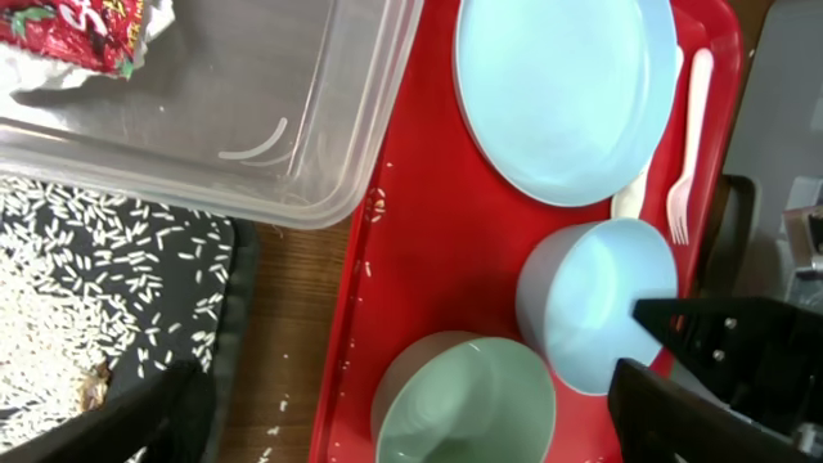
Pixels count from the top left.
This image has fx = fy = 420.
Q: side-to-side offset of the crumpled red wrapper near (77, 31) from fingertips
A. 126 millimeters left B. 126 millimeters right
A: A
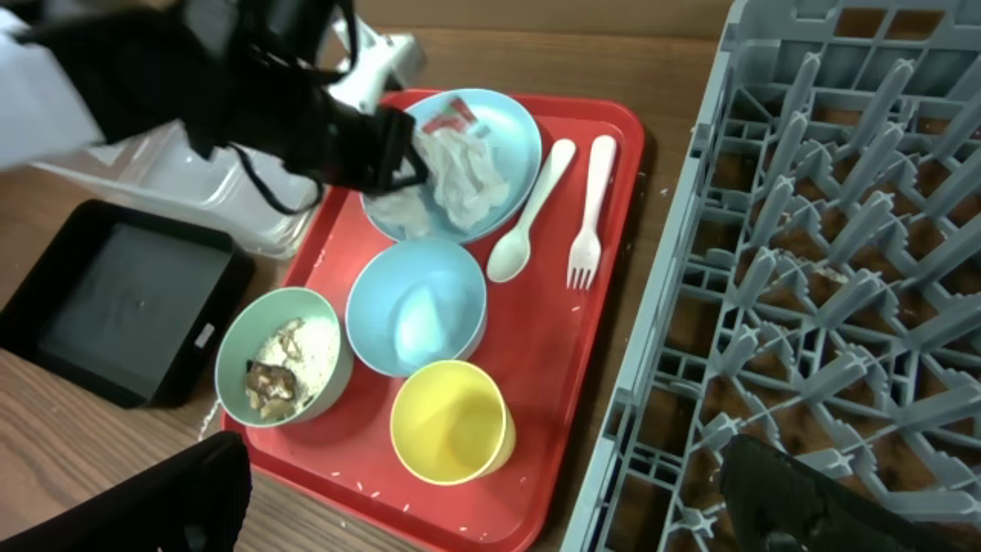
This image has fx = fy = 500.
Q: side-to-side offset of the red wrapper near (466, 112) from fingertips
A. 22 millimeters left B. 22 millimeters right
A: A
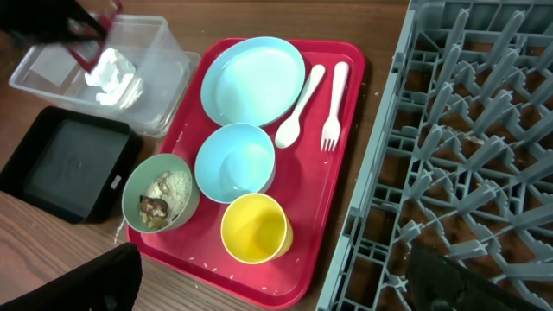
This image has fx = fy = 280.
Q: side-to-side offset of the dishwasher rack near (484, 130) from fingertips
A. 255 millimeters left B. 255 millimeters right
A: B
